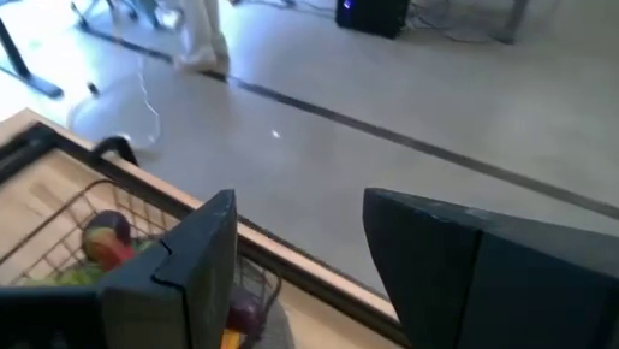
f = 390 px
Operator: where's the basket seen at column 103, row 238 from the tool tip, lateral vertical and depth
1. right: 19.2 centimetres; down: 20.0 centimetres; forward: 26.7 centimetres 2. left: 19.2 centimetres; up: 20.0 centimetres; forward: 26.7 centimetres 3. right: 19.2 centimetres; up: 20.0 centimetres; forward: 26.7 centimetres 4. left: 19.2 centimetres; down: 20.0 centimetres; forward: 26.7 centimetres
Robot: 4
